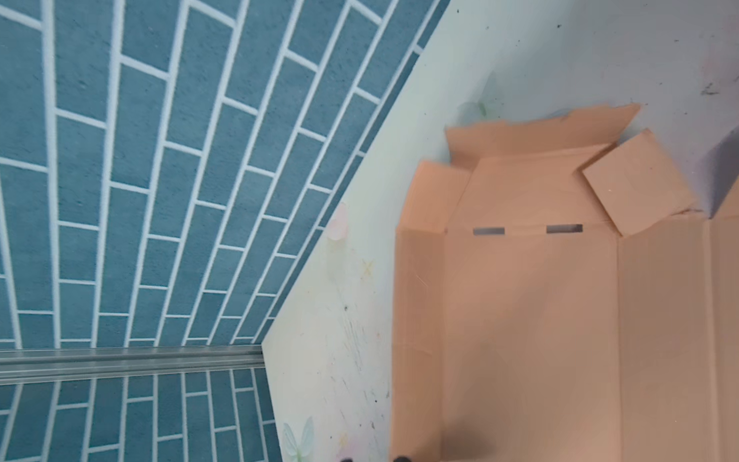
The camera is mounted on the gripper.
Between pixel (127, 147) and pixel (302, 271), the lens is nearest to pixel (127, 147).
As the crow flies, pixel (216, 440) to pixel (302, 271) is 29.9 cm.
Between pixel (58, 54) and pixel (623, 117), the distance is 41.5 cm.
